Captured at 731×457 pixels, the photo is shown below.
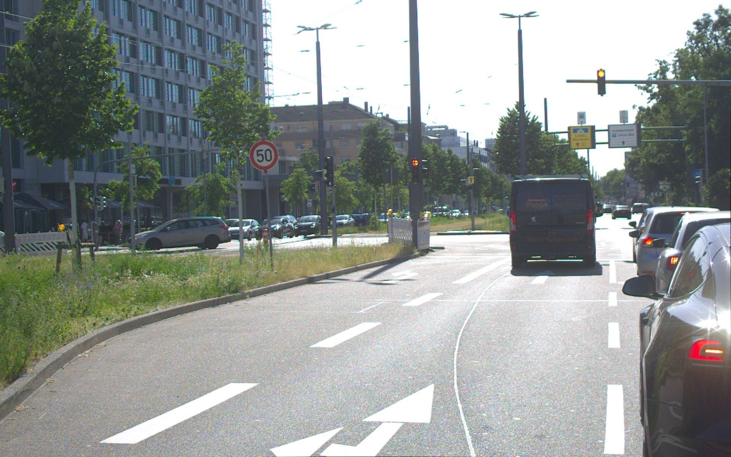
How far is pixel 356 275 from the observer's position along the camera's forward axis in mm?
28779

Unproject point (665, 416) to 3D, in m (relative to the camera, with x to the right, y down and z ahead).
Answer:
(2.01, 1.27, 8.67)

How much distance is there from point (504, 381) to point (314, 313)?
760 cm

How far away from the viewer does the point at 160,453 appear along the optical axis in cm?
817

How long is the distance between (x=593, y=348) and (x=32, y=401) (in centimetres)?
635

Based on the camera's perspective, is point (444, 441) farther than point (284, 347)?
No

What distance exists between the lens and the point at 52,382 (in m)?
11.2

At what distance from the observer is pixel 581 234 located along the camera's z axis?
102ft

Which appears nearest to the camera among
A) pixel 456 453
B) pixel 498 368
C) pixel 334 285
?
pixel 456 453

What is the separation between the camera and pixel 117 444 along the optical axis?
332 inches

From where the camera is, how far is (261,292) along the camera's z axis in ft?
72.5

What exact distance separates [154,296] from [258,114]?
43.8 feet

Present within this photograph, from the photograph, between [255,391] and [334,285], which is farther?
[334,285]

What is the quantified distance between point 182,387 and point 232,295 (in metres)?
9.84

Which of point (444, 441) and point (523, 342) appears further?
point (523, 342)

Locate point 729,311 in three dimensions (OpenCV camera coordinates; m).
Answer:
(1.56, 0.37, 5.56)

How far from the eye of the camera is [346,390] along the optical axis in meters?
10.9

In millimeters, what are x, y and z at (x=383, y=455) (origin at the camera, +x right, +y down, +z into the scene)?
(126, 1424, 8071)

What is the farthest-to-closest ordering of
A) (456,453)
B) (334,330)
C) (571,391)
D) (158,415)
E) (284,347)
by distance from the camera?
(334,330)
(284,347)
(571,391)
(158,415)
(456,453)

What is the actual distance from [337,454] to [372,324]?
8737mm

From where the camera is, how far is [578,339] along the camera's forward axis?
49.5ft

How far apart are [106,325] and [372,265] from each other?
15.9 metres

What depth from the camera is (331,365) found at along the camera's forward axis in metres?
12.7
